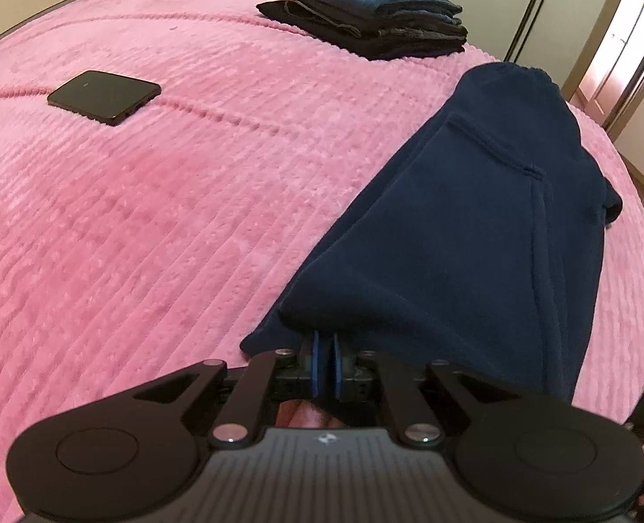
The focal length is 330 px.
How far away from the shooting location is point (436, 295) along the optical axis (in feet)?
0.620

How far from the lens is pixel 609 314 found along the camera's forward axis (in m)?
0.235

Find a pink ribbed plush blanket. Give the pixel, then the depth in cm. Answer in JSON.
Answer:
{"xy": [156, 225], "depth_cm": 21.5}

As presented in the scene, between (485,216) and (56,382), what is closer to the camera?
(56,382)

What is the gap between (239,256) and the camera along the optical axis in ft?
0.697

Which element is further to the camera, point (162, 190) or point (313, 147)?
point (313, 147)

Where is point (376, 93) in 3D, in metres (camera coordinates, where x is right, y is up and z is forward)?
(0.067, 0.208, 0.370)

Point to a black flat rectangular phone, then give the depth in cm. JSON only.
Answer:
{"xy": [104, 96], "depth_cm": 29.2}

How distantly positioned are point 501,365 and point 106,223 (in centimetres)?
28.2

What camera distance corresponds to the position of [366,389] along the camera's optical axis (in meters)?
0.092

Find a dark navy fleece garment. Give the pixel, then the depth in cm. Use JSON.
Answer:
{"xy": [486, 242], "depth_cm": 22.4}

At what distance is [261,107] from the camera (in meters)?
0.316

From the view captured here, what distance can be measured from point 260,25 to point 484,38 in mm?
1227

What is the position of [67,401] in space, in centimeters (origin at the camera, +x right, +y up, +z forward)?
(-14.8, -8.0, 13.8)

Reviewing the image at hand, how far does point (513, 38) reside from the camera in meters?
1.065

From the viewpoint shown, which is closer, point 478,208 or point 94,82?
point 478,208

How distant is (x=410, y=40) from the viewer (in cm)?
46.1

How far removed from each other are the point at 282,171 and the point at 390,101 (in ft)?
0.630

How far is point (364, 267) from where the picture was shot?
0.180 m

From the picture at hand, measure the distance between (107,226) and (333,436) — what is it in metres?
0.226
